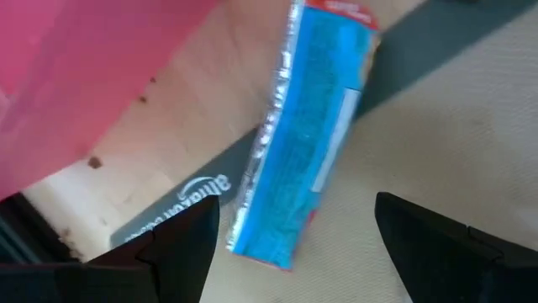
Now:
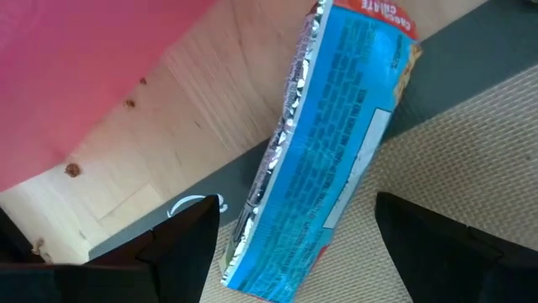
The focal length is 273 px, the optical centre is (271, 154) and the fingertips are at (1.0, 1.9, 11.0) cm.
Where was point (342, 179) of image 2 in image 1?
[323, 149]
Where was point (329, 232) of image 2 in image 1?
[316, 196]
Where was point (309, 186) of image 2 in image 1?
[295, 157]
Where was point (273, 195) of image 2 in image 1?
[267, 166]
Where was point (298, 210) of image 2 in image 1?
[287, 178]
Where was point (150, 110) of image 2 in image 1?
[160, 105]
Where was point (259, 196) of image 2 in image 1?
[255, 168]
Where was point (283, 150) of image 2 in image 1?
[273, 128]
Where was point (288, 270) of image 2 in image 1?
[284, 232]
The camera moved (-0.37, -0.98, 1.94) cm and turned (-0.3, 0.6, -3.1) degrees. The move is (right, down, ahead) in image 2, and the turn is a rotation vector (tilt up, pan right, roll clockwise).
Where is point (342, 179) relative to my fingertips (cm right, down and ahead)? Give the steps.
In image 1: (323, 149)
Lens distortion: small
Corrected for the turn = (323, 149) rotated by (0.3, -0.6, 3.1) degrees = (320, 150)
Disparity in y = 150 − 179 = -29 px
Pixels from centre = 150 − 154 = -4 px
Depth = (focal length × move down − pixels from centre × move ahead) / disparity = (273 × (-0.98) − (-4) × 1.94) / (-29) = (-267.54 − (-7.76)) / (-29) = -259.78 / (-29) = 9.0 cm
Right of the camera = (x − centre x) × depth / focal length = (342 − 271) × 9.0 / 273 = 2.3 cm
Down from the camera = (y − centre y) × depth / focal length = (179 − 154) × 9.0 / 273 = 0.8 cm
From the fingertips = (right, down, depth) − fingertips = (2.3, 0.8, 9.0) − (1.0, 1.9, 11.0) = (1.3, -1.1, -2.0) cm
If I closed now, would that point be between the fingertips? maybe
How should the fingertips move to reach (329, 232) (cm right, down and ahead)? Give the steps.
In image 1: (316, 196)
Lens distortion: small
Corrected for the turn = (316, 196) rotated by (0.3, -0.6, 3.1) degrees = (311, 197)
Disparity in y = 197 − 232 = -35 px
Pixels from centre = 197 − 154 = 43 px
Depth = (focal length × move down − pixels from centre × move ahead) / disparity = (273 × (-0.98) − 43 × 1.94) / (-35) = (-267.54 − 83.42) / (-35) = -350.96 / (-35) = 10.0 cm
Right of the camera = (x − centre x) × depth / focal length = (329 − 271) × 10.0 / 273 = 2.1 cm
Down from the camera = (y − centre y) × depth / focal length = (232 − 154) × 10.0 / 273 = 2.9 cm
From the fingertips = (right, down, depth) − fingertips = (2.1, 2.9, 10.0) − (1.0, 1.9, 11.0) = (1.1, 1.0, -1.0) cm
If I closed now, would that point be between the fingertips? yes
